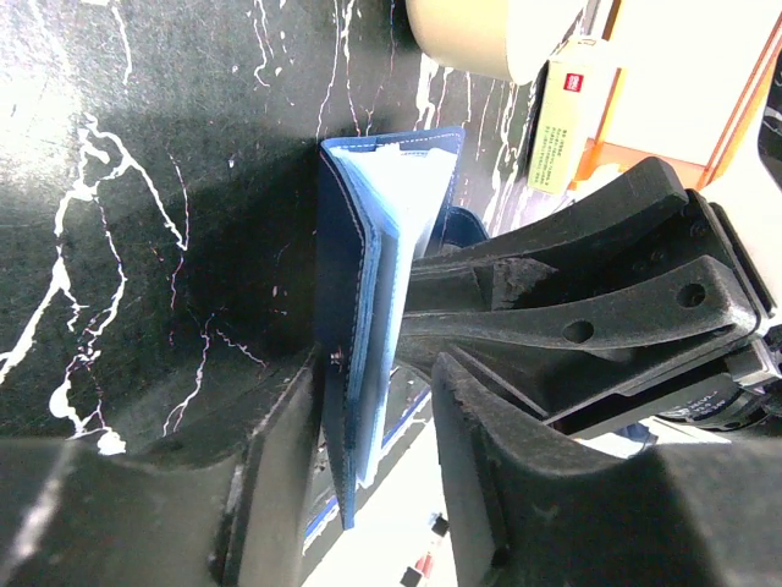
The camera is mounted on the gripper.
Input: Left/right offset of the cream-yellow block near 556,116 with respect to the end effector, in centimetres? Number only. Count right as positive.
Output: +13.8
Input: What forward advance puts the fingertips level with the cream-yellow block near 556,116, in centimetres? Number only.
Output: 27.2
